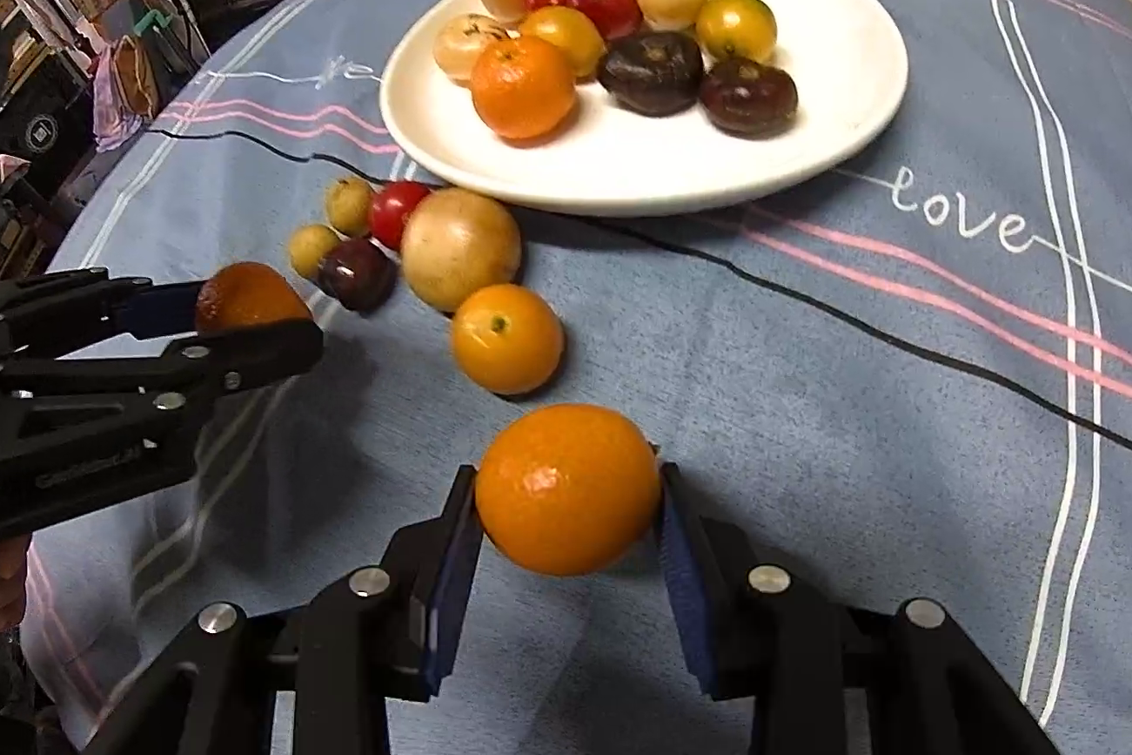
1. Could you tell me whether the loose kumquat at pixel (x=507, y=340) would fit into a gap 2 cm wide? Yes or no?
no
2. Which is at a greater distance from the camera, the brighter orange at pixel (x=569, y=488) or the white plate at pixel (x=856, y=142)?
the white plate
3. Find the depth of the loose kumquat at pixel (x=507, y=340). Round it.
about 16 cm
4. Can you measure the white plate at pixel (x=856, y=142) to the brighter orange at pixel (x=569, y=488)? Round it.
about 15 cm
